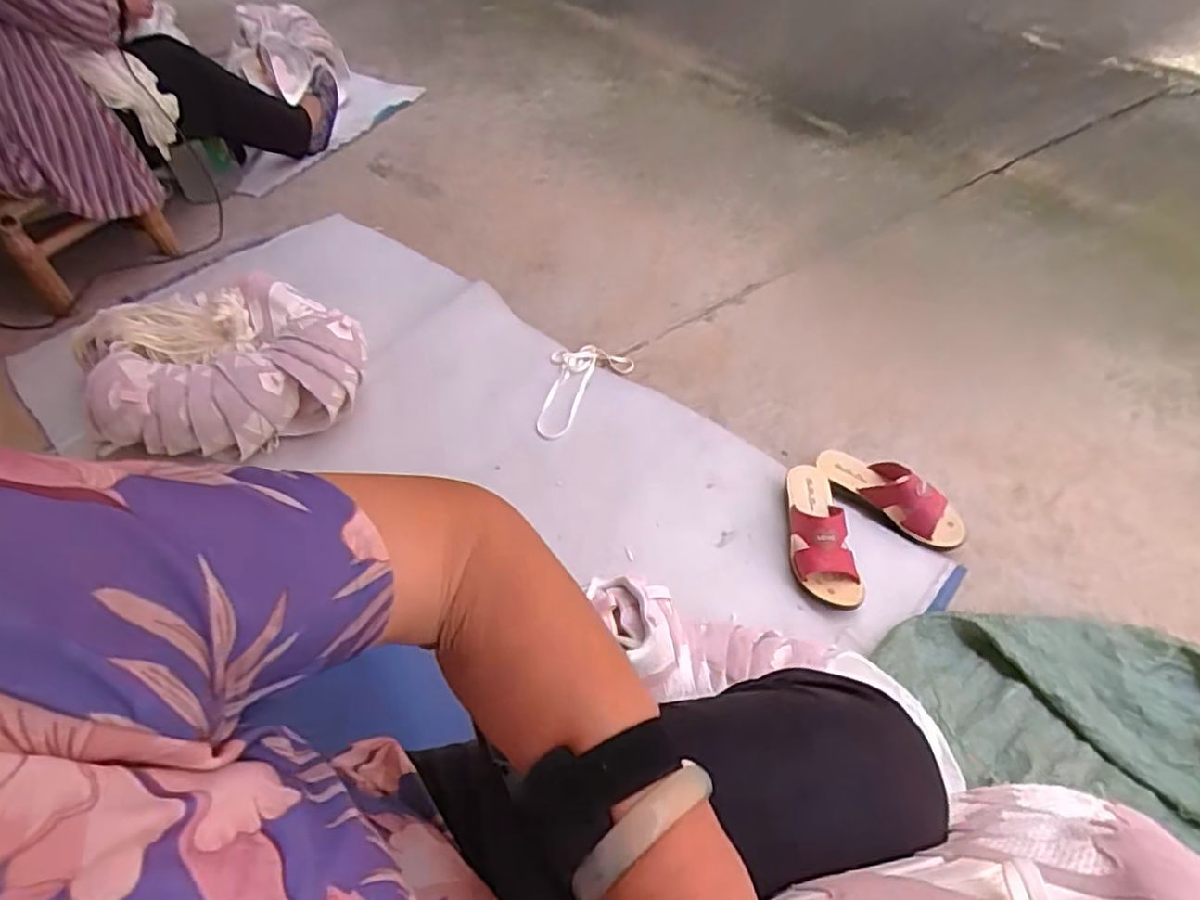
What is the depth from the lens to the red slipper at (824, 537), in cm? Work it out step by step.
Opposite edges: (798, 465), (836, 608)
Real size parallel to the image plane ≈ 21.4 cm
Size in the image = √((836 - 798)² + (608 - 465)²) = 148 px
Focal length ≈ 650 px
Distance from the camera = focal length · real size / size in the image = 650 · 21.4 / 148 = 94.0 cm
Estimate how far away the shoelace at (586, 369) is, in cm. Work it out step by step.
Opposite edges: (540, 437), (627, 356)
Real size parallel to the image plane ≈ 22.0 cm
Size in the image = √((627 - 540)² + (437 - 356)²) = 119 px
Distance from the camera = focal length · real size / size in the image = 650 · 22.0 / 119 = 120.2 cm
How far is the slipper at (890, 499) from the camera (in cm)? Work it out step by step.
Opposite edges: (822, 451), (961, 544)
Real size parallel to the image plane ≈ 25.5 cm
Size in the image = √((961 - 822)² + (544 - 451)²) = 167 px
Distance from the camera = focal length · real size / size in the image = 650 · 25.5 / 167 = 99.3 cm
